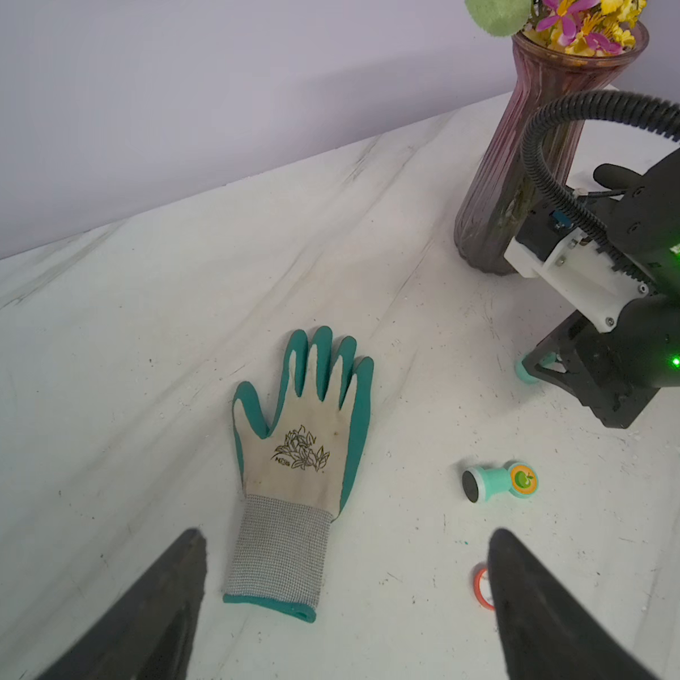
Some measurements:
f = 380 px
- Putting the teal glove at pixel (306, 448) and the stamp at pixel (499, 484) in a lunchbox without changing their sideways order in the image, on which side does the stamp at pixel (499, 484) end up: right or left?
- right
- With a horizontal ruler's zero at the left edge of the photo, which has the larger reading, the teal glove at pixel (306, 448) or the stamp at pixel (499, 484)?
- the stamp
